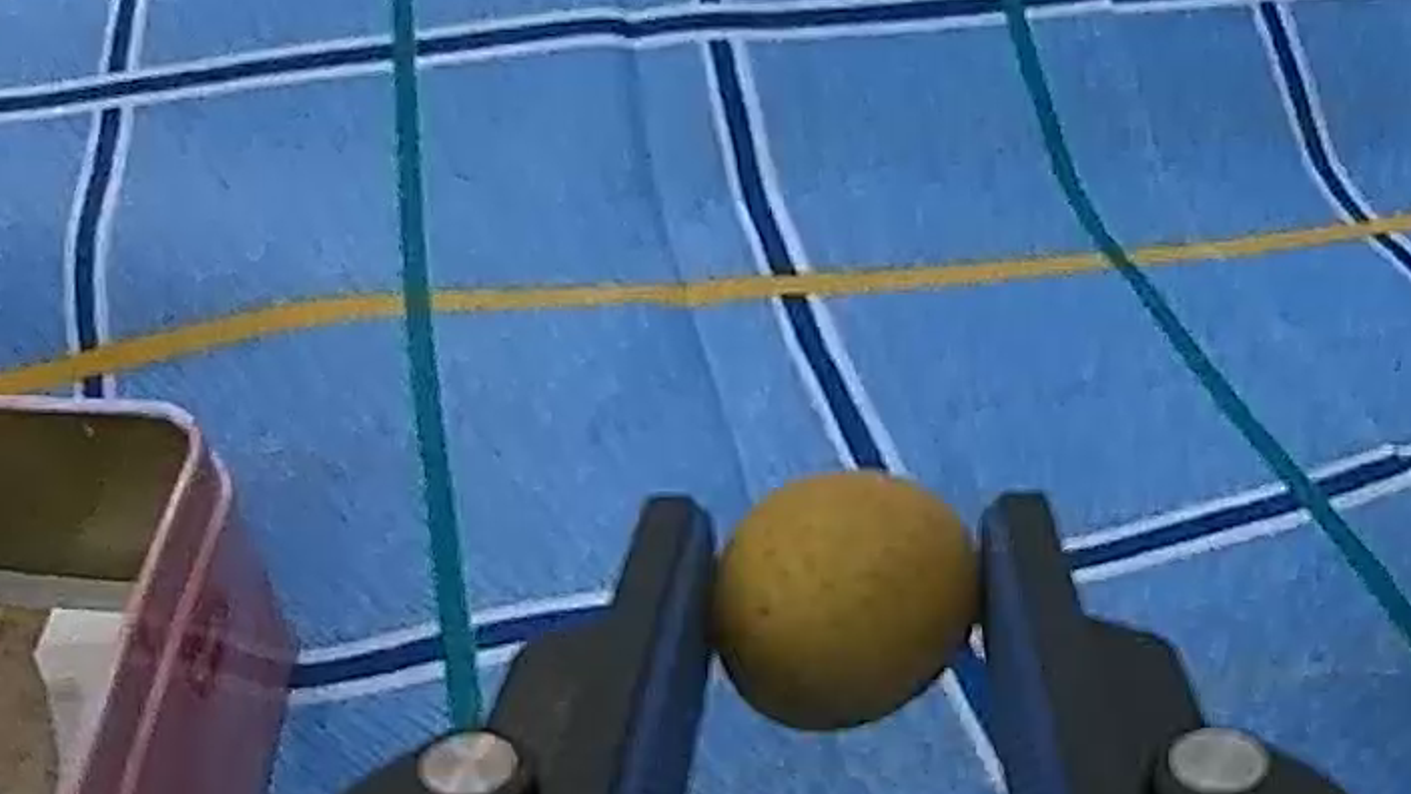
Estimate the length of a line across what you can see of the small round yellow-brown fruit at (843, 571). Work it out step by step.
Real span ≈ 2.4 cm
Edge pixels: (835, 474), (858, 725)
Apparent span = sqrt((858 - 835)^2 + (725 - 474)^2) = 252 px
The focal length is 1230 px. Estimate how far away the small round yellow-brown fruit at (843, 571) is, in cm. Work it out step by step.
Distance from the camera = focal length * real span / apparent span = 1230 * 2.4 / 252 = 11.7 cm
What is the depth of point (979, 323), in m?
0.259
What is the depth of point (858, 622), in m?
0.107
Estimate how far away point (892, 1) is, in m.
0.312
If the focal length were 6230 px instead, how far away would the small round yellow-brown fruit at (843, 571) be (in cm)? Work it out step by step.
Distance from the camera = focal length * real span / apparent span = 6230 * 2.4 / 252 = 59.3 cm
